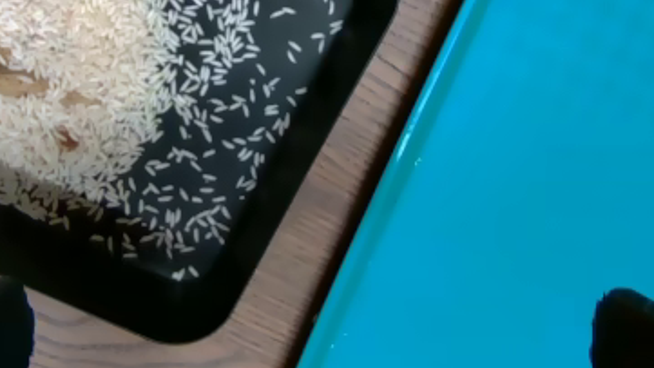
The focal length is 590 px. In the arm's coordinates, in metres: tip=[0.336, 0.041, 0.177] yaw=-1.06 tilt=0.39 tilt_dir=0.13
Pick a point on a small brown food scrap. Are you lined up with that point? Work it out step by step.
Small brown food scrap: at (9, 82)
Spot straight below the gripper: (254, 138)
Gap right in the picture ~ -0.105 m
Gap up in the picture ~ 0.026 m
Picture right, in the arm's axes = (cos(yaw), sin(yaw)) = (cos(-1.06), sin(-1.06)) = (0.489, -0.872)
Picture up, in the arm's axes = (-sin(yaw), cos(yaw)) = (0.872, 0.489)
Move = gap right * picture right + gap up * picture up = -0.105 * (0.489, -0.872) + 0.026 * (0.872, 0.489) = (-0.029, 0.104) m
Goal = tip + move = (0.336, 0.041) + (-0.029, 0.104) = (0.307, 0.145) m
Distance to move = sqrt((-0.029)**2 + 0.104**2) = 0.108 m
Lined up (within 0.02 m)? 0.108 >= 0.02, so no
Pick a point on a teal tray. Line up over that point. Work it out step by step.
Teal tray: at (645, 149)
Spot straight below the gripper: (254, 138)
Gap right in the picture ~ 0.200 m
Gap up in the picture ~ -0.008 m
Picture right, in the arm's axes = (cos(yaw), sin(yaw)) = (cos(-1.06), sin(-1.06)) = (0.489, -0.872)
Picture up, in the arm's axes = (-sin(yaw), cos(yaw)) = (0.872, 0.489)
Move = gap right * picture right + gap up * picture up = 0.200 * (0.489, -0.872) + (-0.008) * (0.872, 0.489) = (0.091, -0.178) m
Goal = tip + move = (0.336, 0.041) + (0.091, -0.178) = (0.427, -0.137) m
Distance to move = sqrt(0.091**2 + (-0.178)**2) = 0.200 m
Lined up already (within 0.02 m)? 0.200 >= 0.02, so no
